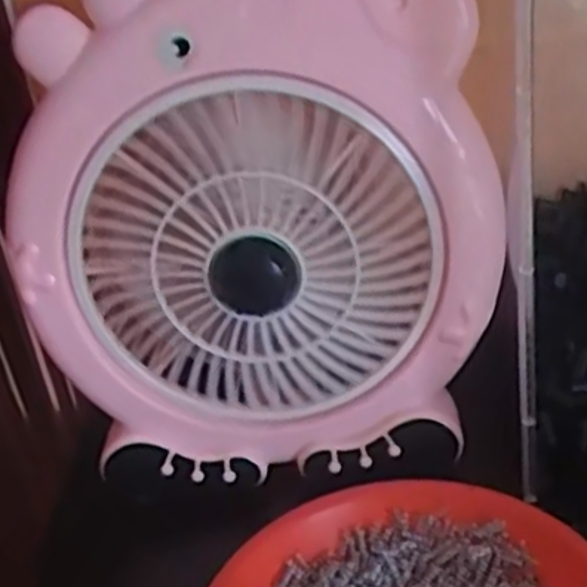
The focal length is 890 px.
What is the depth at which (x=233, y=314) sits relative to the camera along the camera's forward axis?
447 millimetres

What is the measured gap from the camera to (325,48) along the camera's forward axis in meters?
0.398

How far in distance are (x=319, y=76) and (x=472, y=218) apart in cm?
10.1

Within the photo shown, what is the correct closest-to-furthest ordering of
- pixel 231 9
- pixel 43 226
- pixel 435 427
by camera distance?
1. pixel 231 9
2. pixel 43 226
3. pixel 435 427

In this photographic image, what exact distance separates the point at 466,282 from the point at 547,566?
14.2 centimetres

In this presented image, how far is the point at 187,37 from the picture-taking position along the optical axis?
39.4 cm

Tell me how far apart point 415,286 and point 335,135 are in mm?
90

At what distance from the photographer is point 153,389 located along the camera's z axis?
490 millimetres

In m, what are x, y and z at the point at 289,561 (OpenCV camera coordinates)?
(-0.002, 0.132, 0.435)

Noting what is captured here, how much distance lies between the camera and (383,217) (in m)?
0.427

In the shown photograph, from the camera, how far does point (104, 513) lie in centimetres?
48.5

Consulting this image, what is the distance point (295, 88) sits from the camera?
0.402 meters

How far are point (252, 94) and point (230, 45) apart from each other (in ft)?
0.075

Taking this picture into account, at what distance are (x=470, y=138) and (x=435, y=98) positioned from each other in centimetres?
2.9

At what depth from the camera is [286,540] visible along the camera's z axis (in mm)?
440

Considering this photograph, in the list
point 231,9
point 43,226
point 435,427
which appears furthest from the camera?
point 435,427

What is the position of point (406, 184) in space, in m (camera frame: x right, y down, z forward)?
(0.054, -0.052, 0.423)

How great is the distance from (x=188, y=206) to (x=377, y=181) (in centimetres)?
9.0

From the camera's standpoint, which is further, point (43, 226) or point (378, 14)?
point (43, 226)

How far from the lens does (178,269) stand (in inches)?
17.79

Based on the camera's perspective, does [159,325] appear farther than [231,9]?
Yes

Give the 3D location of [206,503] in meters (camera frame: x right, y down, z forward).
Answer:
(-0.048, 0.116, 0.488)
